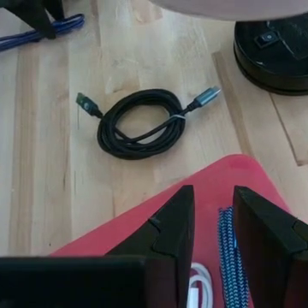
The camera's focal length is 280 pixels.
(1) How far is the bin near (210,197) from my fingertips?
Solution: about 13.9 centimeters
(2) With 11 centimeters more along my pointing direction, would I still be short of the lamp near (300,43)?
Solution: yes
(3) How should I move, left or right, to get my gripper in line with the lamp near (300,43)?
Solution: right
